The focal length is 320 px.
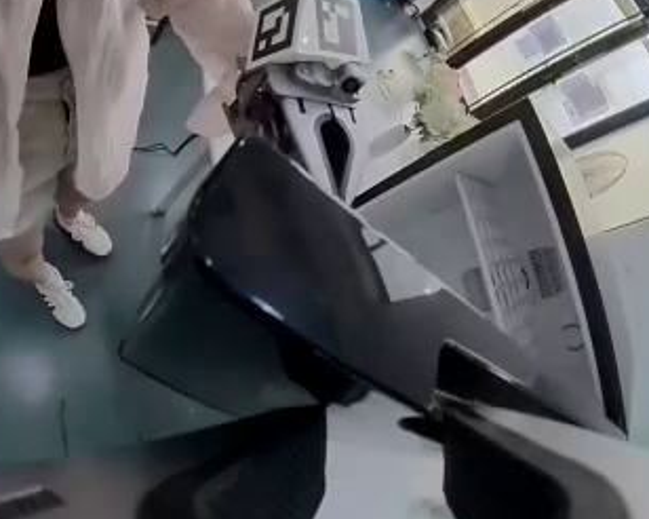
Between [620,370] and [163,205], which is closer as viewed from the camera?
[620,370]

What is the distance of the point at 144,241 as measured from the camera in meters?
1.121

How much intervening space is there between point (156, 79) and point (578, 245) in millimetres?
1667

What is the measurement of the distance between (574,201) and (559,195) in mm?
28

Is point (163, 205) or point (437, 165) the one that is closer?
point (437, 165)

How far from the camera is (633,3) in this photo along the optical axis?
153.8cm

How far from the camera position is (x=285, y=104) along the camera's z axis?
244 millimetres

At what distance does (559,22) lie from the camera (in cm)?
213.6

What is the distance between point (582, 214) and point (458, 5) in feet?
13.297

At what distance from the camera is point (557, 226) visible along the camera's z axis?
28.4 cm

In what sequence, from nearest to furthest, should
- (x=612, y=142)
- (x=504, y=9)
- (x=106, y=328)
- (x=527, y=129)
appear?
(x=527, y=129) < (x=106, y=328) < (x=612, y=142) < (x=504, y=9)

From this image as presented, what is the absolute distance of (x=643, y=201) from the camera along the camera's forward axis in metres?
1.897

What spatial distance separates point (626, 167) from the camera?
1.983 metres

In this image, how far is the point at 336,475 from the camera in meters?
0.555

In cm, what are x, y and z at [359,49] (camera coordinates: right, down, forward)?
(2.4, -18.7, 25.1)

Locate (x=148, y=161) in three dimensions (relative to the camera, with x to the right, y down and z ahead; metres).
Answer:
(-0.708, -0.378, 1.198)

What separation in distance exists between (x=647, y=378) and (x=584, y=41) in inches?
128.33

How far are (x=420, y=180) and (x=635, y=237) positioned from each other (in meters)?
2.868

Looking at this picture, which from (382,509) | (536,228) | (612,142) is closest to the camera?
(536,228)

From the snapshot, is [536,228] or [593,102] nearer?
[536,228]

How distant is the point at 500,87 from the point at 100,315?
12.344 ft

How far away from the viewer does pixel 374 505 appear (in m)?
0.577

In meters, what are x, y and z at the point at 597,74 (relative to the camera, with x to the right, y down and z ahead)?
(2.481, -1.777, 2.015)
